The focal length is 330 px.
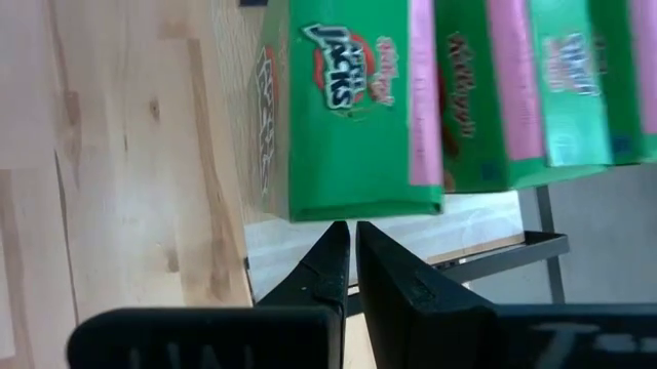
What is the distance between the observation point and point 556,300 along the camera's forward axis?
1.500 meters

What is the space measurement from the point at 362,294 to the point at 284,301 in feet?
0.128

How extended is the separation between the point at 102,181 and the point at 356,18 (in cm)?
30.5

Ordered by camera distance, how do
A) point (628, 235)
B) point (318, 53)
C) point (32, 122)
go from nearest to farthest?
point (318, 53) → point (32, 122) → point (628, 235)

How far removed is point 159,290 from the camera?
30.6 cm

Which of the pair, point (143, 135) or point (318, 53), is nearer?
point (318, 53)

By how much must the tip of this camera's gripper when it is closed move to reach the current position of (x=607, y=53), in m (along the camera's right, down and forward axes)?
(0.090, -0.065, 0.009)

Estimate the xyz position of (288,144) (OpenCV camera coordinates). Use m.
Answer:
(-0.009, -0.009, 0.082)

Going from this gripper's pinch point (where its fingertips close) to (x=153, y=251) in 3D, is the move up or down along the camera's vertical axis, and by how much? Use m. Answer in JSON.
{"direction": "down", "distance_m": 0.046}

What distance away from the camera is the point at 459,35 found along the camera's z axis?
108 mm

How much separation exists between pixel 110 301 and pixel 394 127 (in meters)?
0.322

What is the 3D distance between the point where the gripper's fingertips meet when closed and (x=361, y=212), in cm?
2.9

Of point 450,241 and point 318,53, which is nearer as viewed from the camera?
point 318,53

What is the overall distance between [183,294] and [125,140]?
0.153 meters

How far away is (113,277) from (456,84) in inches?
12.65

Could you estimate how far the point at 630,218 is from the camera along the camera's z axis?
166.3cm

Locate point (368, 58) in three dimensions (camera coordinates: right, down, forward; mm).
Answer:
(10, -30, 81)

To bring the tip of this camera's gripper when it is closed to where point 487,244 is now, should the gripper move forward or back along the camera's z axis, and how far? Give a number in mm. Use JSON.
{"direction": "forward", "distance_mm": 125}

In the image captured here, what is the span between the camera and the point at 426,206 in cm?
8.5

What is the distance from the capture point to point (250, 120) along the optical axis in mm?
193

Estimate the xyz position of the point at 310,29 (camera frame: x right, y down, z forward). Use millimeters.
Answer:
(-4, -36, 78)

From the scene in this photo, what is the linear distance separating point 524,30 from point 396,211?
67 millimetres

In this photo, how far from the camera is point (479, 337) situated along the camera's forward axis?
0.120ft

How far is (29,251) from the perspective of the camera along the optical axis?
0.280 m

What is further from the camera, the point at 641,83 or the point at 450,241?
the point at 450,241

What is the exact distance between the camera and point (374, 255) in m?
0.080

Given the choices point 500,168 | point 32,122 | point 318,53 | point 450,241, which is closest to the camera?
point 318,53
